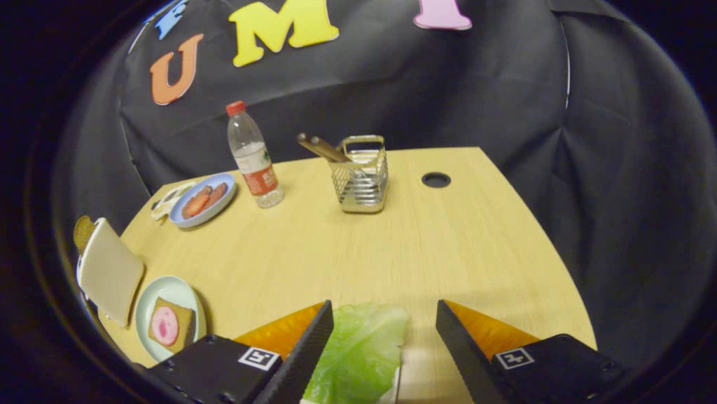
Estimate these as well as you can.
Q1. distance from camera to point x=390, y=367, in centimeters? Just the number.
A1. 14.9

Q2. Depth reading at point x=512, y=81, in centimeters? Just the number.
A2. 46.2

Q3. Report the depth value at point x=473, y=146. Use centimeters. Just the number.
A3. 63.5

